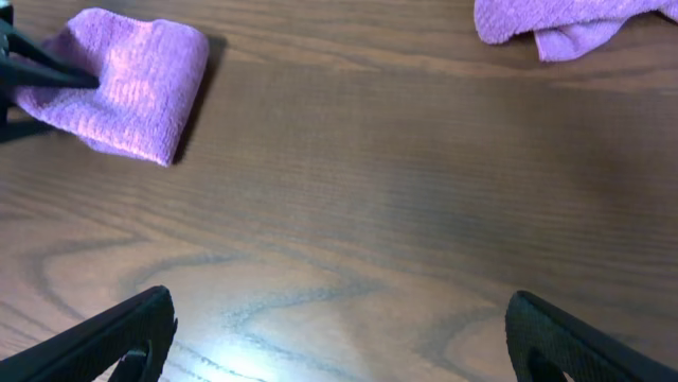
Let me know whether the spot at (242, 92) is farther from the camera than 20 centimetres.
yep

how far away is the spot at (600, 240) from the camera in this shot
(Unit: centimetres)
around 23.3 centimetres

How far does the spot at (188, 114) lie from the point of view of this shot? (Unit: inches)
around 12.1 inches

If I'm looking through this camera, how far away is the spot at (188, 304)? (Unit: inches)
around 10.3 inches

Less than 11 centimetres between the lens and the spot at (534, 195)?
nope

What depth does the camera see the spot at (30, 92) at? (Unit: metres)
around 0.293 metres

